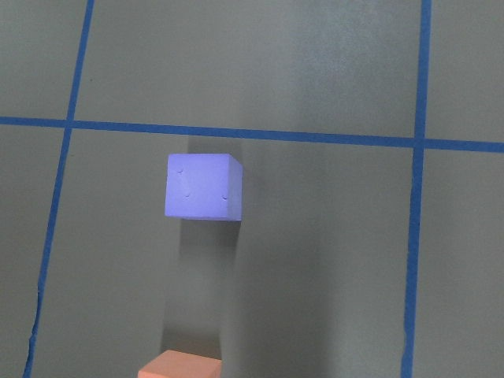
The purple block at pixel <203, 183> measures 8 cm across.
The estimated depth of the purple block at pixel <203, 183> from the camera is 34 cm.
